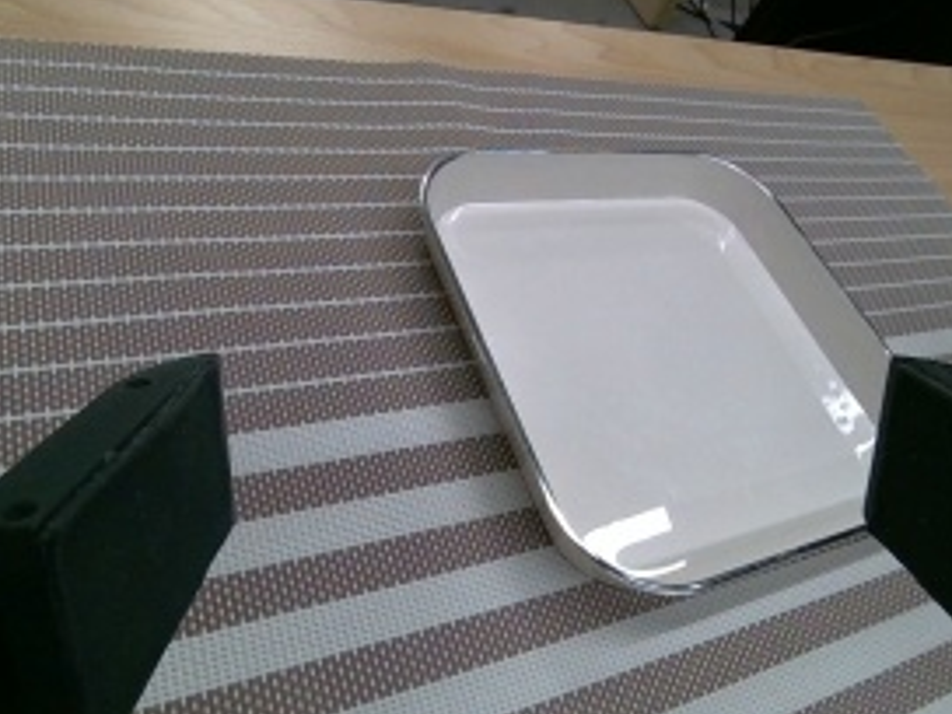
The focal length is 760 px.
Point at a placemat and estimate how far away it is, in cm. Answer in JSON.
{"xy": [120, 208], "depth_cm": 21.3}
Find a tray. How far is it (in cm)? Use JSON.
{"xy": [680, 351], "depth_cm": 25.4}
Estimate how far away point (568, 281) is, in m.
0.255
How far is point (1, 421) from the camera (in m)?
0.169
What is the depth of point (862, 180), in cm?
36.7
